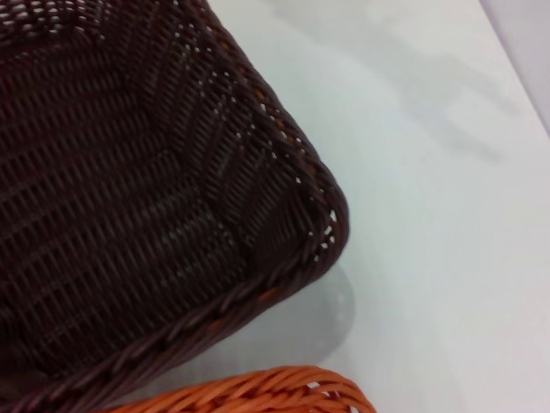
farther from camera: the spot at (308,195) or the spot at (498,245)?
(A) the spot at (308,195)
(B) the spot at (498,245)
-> B
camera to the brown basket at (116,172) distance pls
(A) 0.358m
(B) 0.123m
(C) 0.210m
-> A
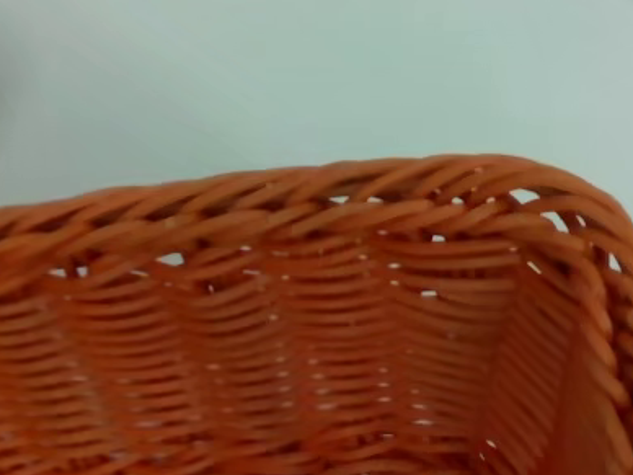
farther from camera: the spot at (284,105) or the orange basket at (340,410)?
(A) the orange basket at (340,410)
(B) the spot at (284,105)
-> B
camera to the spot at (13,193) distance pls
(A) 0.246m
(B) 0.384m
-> B
